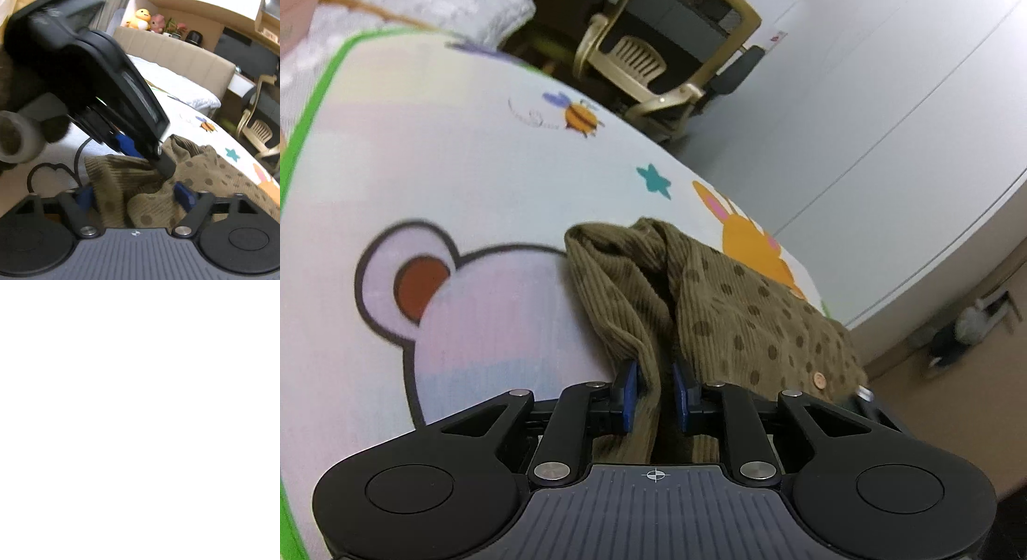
Of pixel (142,43) and the mat located at (188,120), which is a longer way from the camera?
Pixel (142,43)
does the beige office chair located at (268,130) sit closer to the lens than pixel (151,144) does
Reply YES or NO.
NO
I'm checking: pixel (157,124) further than 5 centimetres from the camera? Reply YES or NO.
YES
